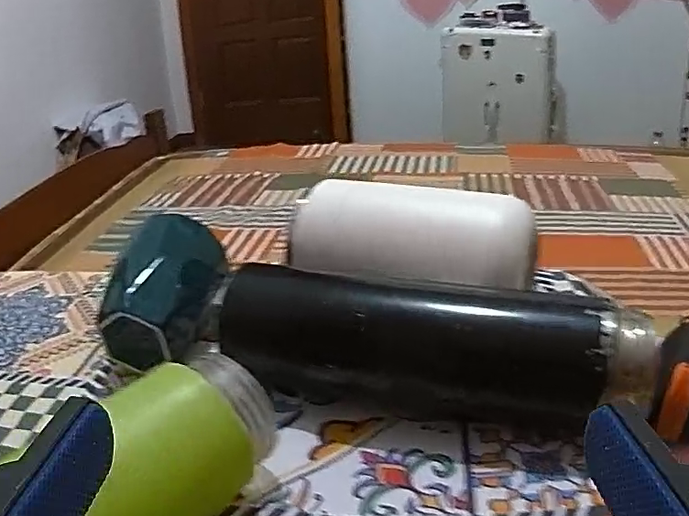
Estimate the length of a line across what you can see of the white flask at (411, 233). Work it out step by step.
Real span ~ 13.7 cm
Edge pixels: (290, 225), (536, 242)
Span in pixels = sqrt((536 - 290)**2 + (242 - 225)**2) = 247 px
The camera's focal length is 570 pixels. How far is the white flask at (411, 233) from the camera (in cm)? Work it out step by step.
Distance from the camera = focal length * real span / span in pixels = 570 * 13.7 / 247 = 31.6 cm
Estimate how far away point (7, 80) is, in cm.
158.6
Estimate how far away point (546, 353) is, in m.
0.221
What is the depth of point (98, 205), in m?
1.134
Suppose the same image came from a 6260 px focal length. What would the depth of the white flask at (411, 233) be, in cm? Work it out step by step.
Distance from the camera = focal length * real span / span in pixels = 6260 * 13.7 / 247 = 347.2 cm
